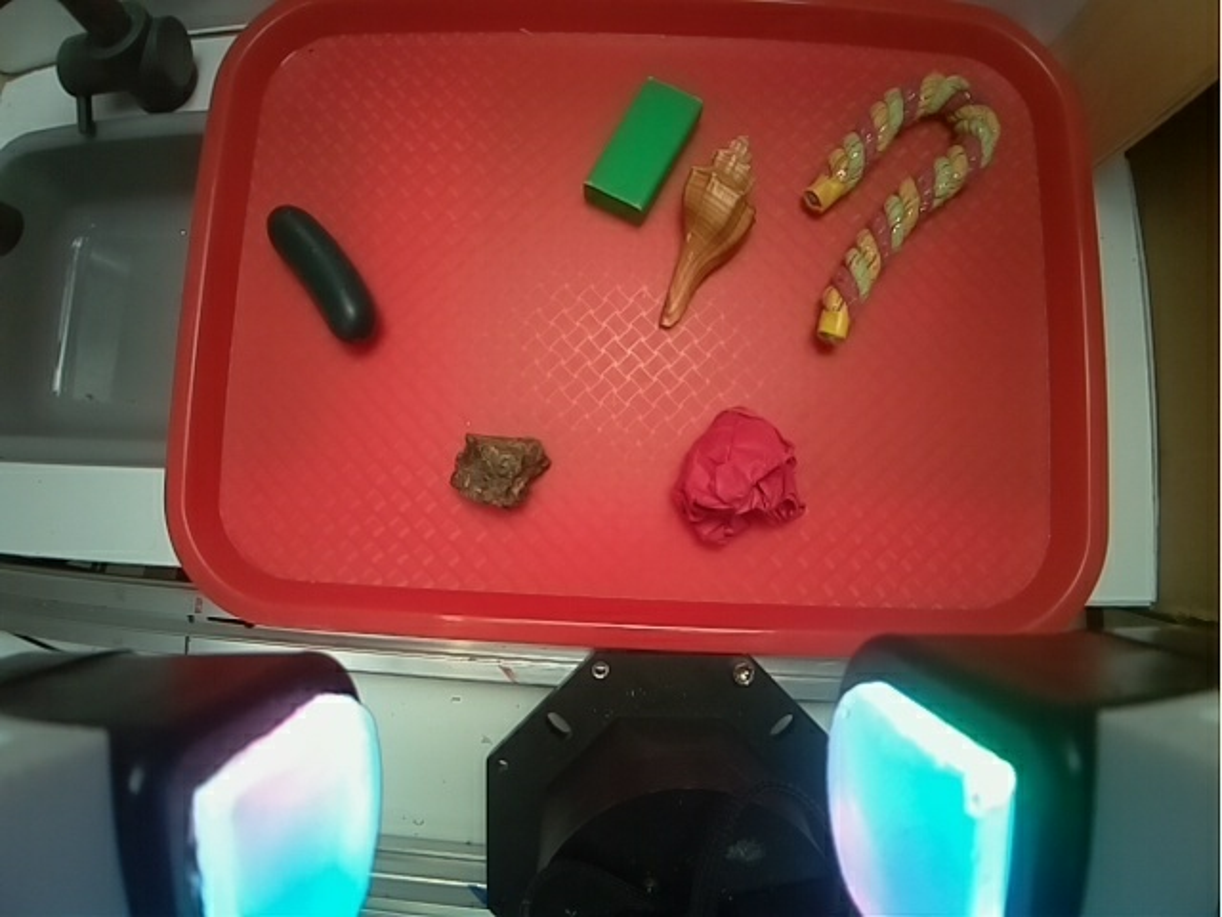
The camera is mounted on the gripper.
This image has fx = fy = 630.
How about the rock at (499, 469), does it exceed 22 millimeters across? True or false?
True

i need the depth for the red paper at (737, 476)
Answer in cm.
23.9 centimeters

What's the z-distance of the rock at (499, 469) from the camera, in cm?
26.2 centimeters

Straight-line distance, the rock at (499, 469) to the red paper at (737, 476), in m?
0.096 meters

